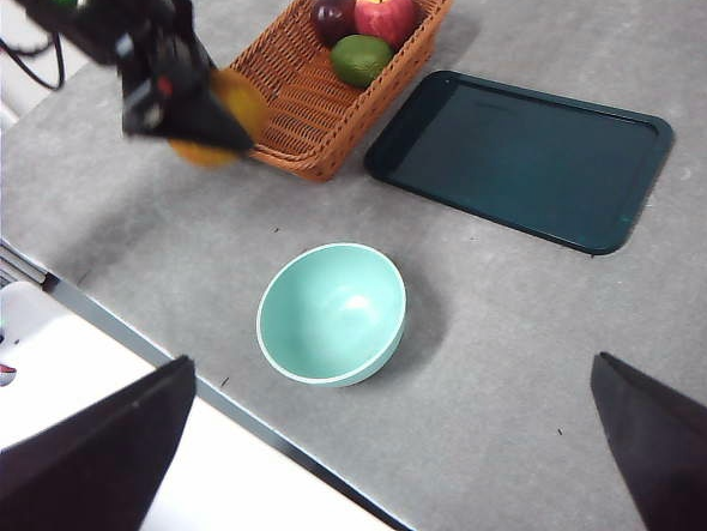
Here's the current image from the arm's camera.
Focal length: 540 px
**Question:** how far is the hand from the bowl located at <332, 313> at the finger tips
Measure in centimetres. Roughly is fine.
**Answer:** Around 35cm.

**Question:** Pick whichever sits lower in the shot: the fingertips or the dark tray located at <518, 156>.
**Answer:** The fingertips.

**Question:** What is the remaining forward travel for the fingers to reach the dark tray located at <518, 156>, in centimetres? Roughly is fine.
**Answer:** Around 42cm.

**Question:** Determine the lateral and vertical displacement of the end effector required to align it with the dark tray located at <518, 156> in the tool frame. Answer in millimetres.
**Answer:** Right: 122mm, down: 41mm.

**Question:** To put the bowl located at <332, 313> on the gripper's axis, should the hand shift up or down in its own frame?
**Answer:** Down.

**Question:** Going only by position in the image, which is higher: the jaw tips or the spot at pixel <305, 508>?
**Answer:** The jaw tips.

